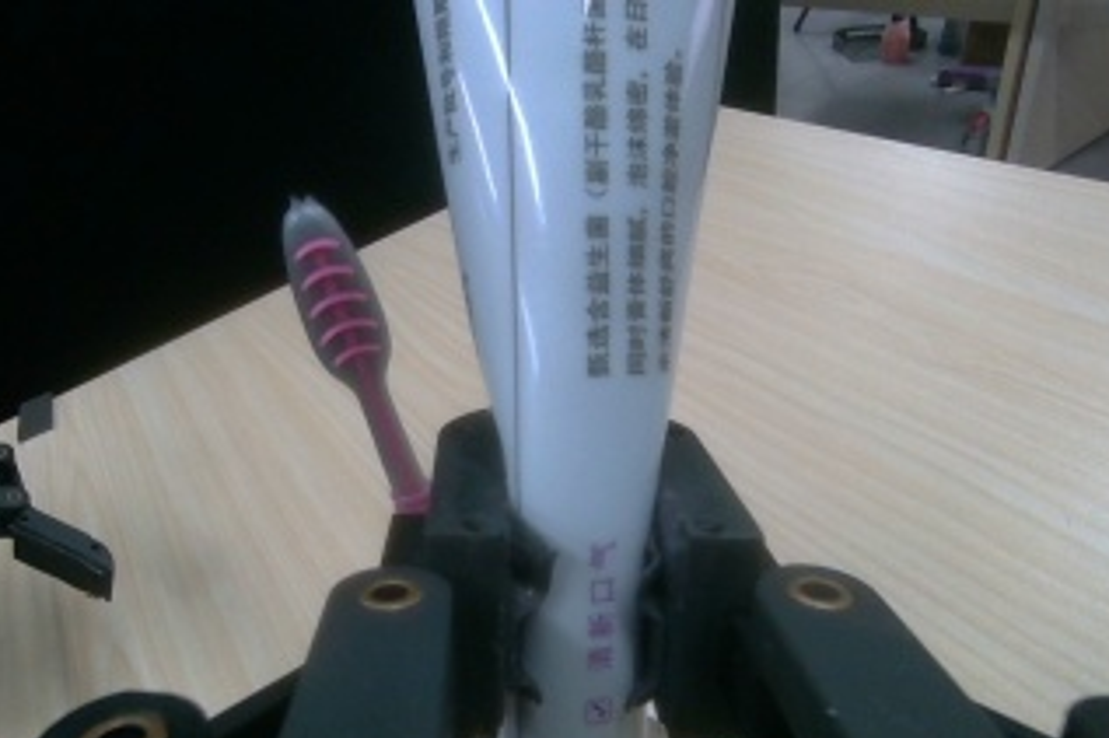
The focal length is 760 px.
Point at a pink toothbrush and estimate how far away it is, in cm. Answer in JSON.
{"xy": [344, 316], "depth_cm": 12.4}
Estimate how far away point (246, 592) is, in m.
0.315
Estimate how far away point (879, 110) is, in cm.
186.4
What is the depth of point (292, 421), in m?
0.399
